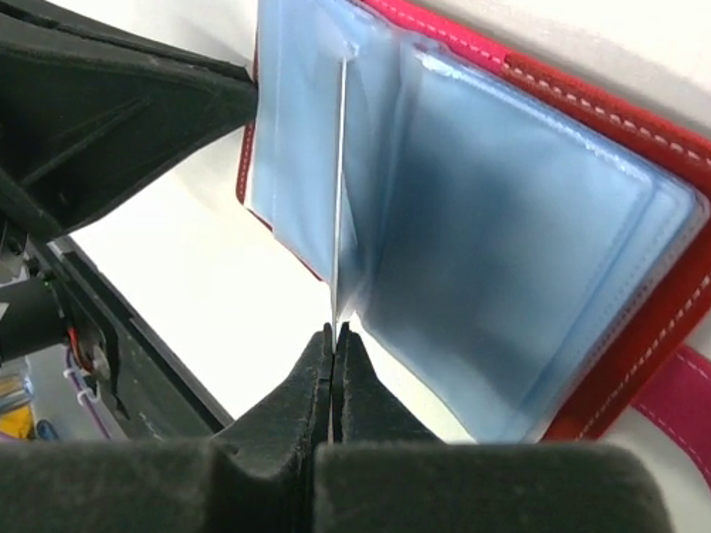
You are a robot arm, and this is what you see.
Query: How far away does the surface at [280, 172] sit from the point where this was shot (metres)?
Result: 0.189 metres
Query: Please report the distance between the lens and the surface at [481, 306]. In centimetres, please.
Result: 13.6 centimetres
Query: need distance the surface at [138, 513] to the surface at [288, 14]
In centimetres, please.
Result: 15.4 centimetres
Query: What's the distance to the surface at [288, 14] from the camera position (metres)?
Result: 0.159 metres
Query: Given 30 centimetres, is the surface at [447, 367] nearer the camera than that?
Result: Yes
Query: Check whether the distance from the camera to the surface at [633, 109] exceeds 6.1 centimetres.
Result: Yes
